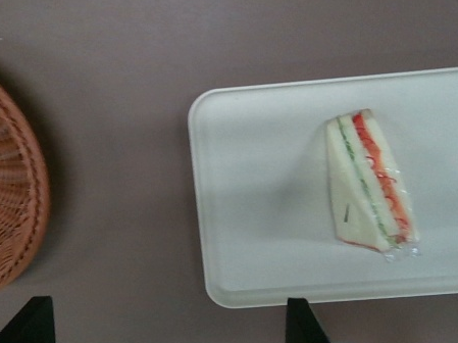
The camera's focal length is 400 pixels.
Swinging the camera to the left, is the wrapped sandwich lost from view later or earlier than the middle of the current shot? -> earlier
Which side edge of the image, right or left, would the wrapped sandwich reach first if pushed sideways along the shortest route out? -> right
